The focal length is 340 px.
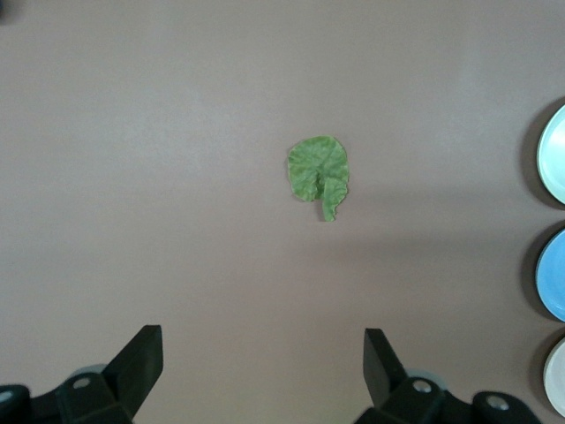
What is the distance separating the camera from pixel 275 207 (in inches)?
24.00

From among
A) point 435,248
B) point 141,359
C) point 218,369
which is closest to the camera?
point 141,359

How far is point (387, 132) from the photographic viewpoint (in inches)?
23.06

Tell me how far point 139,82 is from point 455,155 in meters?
0.557

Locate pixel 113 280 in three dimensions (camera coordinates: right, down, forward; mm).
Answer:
(-322, 121, 637)

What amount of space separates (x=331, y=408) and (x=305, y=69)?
633 mm

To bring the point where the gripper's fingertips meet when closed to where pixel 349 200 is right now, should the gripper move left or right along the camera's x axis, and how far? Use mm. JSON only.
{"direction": "right", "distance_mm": 123}

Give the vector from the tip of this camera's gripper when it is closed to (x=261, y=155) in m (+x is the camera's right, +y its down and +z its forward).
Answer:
(-0.031, -0.168, 0.432)

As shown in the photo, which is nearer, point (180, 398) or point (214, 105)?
point (214, 105)

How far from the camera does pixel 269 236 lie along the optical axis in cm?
61.7

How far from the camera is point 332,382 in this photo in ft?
2.157

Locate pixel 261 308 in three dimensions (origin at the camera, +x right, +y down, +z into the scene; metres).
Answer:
(-0.044, 0.173, 0.638)

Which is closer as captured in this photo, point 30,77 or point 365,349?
point 365,349

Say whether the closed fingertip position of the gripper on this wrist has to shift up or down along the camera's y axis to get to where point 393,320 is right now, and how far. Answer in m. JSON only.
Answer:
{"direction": "down", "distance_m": 0.132}

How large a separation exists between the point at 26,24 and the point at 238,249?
1.706 feet

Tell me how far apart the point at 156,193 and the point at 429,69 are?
51.6 cm

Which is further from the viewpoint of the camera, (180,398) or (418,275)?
(180,398)

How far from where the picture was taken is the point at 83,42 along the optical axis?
57.3cm

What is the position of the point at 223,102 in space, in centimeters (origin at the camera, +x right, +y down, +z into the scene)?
(-10.5, -19.3, 58.4)

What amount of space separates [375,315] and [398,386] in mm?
558

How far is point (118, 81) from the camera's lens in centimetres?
58.2

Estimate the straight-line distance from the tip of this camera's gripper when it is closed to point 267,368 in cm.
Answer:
54.5

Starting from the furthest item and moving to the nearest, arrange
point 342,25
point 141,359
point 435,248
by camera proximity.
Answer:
point 435,248, point 342,25, point 141,359

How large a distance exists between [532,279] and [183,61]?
730mm

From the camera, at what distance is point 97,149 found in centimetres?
60.1

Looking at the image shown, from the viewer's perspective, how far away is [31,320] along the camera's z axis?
65.4 centimetres

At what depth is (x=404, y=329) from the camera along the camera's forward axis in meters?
0.638
